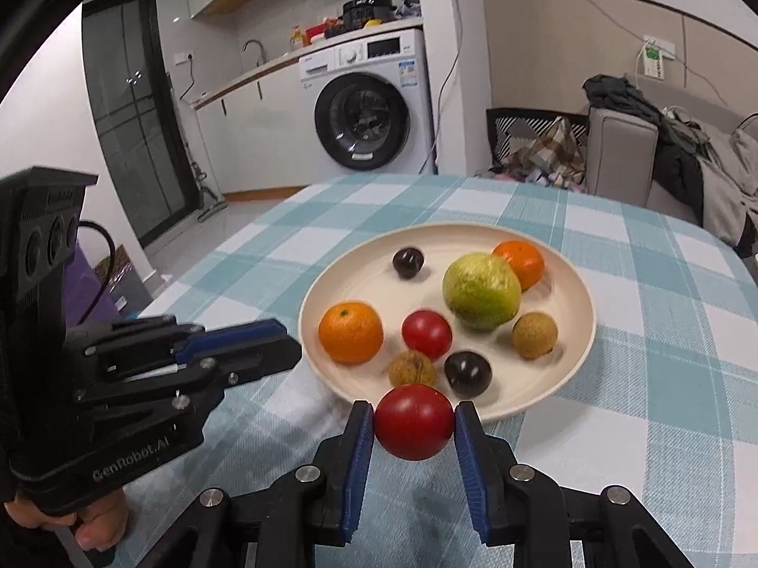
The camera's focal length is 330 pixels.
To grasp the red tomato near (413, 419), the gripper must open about 3 cm.
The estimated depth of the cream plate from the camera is 26 cm.
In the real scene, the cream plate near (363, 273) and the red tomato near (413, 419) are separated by 18 cm, point to point.
